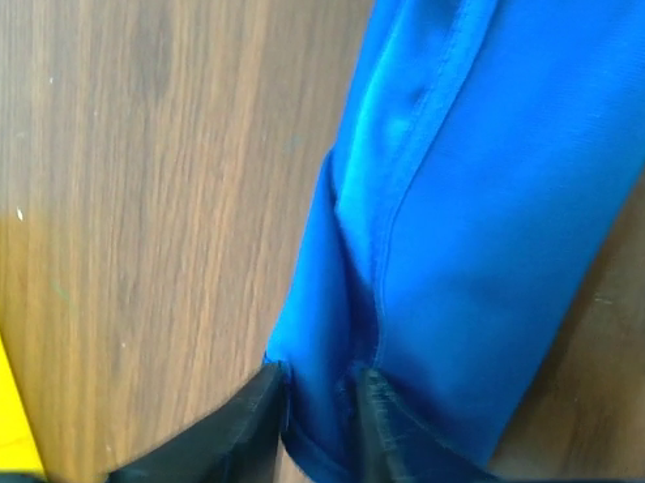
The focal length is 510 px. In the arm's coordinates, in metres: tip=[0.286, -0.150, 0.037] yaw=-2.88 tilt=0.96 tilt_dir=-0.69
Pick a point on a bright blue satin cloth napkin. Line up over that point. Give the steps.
Bright blue satin cloth napkin: at (513, 101)
Where the gripper would land: (369, 362)
Error right in the image ≈ 0.050 m
Error up in the image ≈ 0.071 m
Image right, in the arm's axes = (cos(yaw), sin(yaw)) = (cos(-2.88), sin(-2.88)) = (-0.966, -0.259)
Image up, in the arm's axes = (-sin(yaw), cos(yaw)) = (0.259, -0.966)
Move = error right × image right + error up × image up = 0.050 × (-0.966, -0.259) + 0.071 × (0.259, -0.966) = (-0.030, -0.082) m
Target = tip + move = (0.286, -0.150) + (-0.030, -0.082) = (0.256, -0.232) m
Distance to move = √((-0.030)² + (-0.082)²) = 0.087 m
Lined up already (within 0.02 m)? 0.087 ≥ 0.02, so no
